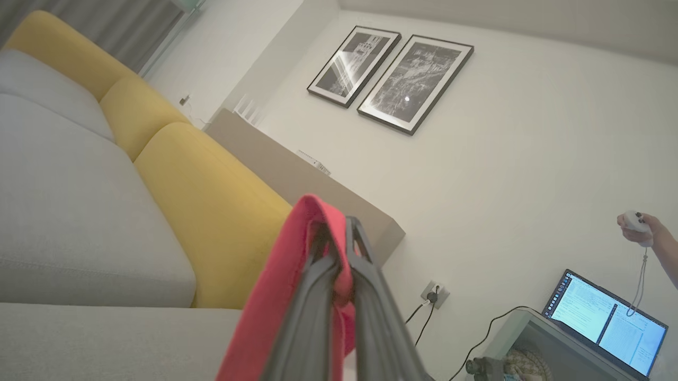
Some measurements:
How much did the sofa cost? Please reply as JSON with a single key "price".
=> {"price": "can't tell from the photo"}
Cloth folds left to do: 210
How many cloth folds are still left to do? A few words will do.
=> 210 folds left
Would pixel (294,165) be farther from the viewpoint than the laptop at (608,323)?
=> yes
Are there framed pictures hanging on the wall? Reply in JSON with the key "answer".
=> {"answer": "yes"}
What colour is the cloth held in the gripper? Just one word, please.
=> Pink
